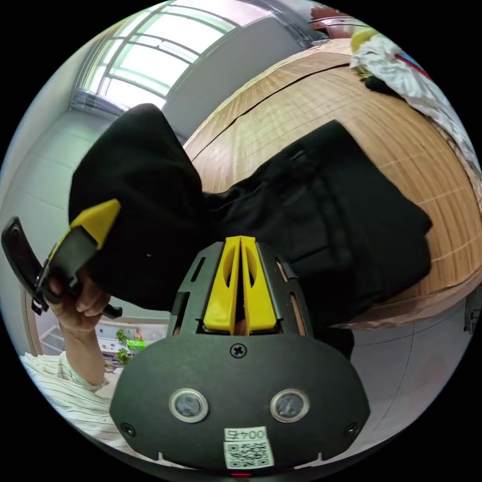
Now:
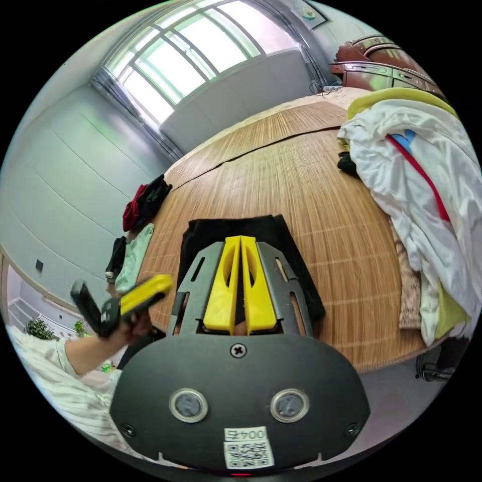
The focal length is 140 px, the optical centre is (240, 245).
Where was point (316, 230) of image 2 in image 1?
[379, 134]
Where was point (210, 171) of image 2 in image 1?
[224, 131]
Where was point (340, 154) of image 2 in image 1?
[361, 80]
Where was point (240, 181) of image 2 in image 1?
[264, 121]
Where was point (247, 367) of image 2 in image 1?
on the gripper
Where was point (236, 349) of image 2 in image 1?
on the gripper
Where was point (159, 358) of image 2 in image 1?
on the gripper
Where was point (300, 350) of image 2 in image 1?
on the gripper
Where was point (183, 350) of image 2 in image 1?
on the gripper
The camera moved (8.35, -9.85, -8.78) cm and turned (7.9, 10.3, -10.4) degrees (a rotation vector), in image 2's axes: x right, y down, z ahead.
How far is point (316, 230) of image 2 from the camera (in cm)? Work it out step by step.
In image 1: (379, 134)
Lens distortion: too large to triangulate
Depth by eye ≈ 27.4 cm
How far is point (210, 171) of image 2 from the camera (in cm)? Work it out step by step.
In image 1: (224, 131)
Lens distortion: too large to triangulate
Depth by eye ≈ 73.7 cm
